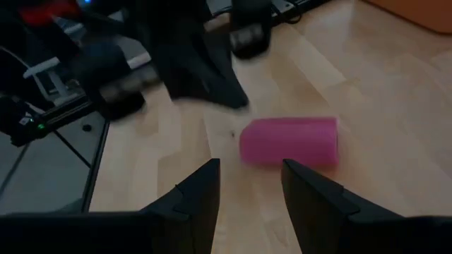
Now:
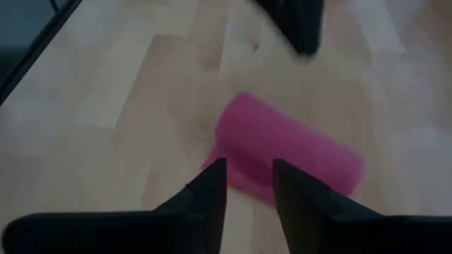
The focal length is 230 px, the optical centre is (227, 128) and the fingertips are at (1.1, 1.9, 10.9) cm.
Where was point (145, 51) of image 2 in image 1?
[157, 165]
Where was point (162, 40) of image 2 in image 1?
[167, 158]
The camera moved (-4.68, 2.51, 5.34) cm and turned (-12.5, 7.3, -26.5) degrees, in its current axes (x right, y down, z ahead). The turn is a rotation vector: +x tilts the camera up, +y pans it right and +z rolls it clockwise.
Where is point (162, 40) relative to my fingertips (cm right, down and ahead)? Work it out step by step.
Match in image 1: (167, 158)
Lens distortion: small
With the camera's turn undone = (167, 158) rotated by (12.5, -7.3, 26.5) degrees = (139, 71)
Shift in y = 71 - 40 = 31 px
Pixels from centre = 71 - 128 = -57 px
Depth = (focal length * move down - pixels from centre * move ahead) / shift = (230 * 2.51 - (-57) * 5.34) / 31 = (577.3 - (-304.38)) / 31 = 881.68 / 31 = 28.4 cm
Right of the camera ≈ -8.2 cm
Down from the camera ≈ -10.9 cm
From the fingertips = (right, down, depth) - fingertips = (-8.2, -10.9, 28.4) - (1.1, 1.9, 10.9) = (-9.3, -12.8, 17.5) cm
Between the fingers? no
